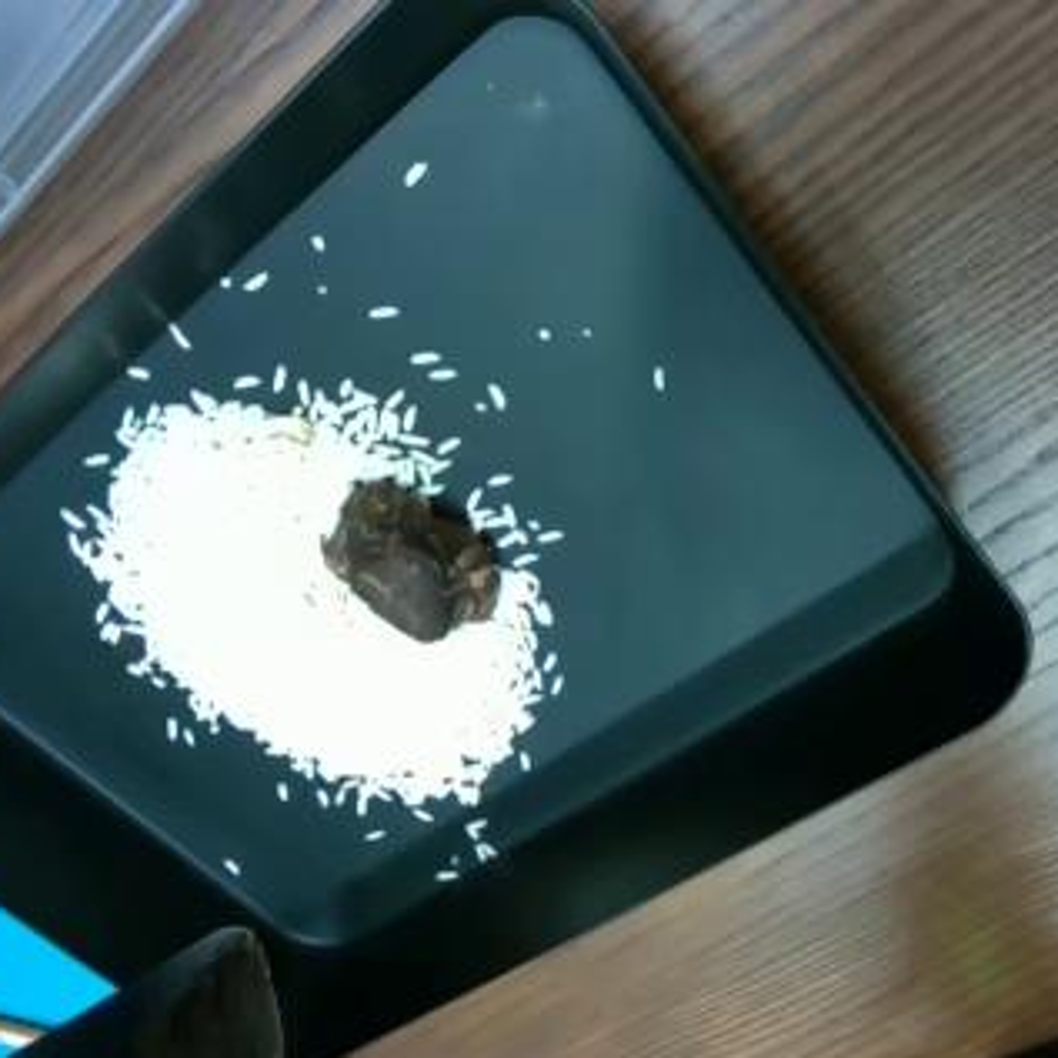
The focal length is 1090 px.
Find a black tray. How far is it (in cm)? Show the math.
Location: (702, 435)
Edges: (107, 281), (578, 933)
Size in the image = √((578 - 107)² + (933 - 281)²) = 804 px
Real size ≈ 20.2 cm
Distance = focal length · real size / size in the image = 1090 · 20.2 / 804 = 27.4 cm
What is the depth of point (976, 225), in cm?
23.0
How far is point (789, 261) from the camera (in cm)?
23.7
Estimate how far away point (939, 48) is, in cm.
21.3
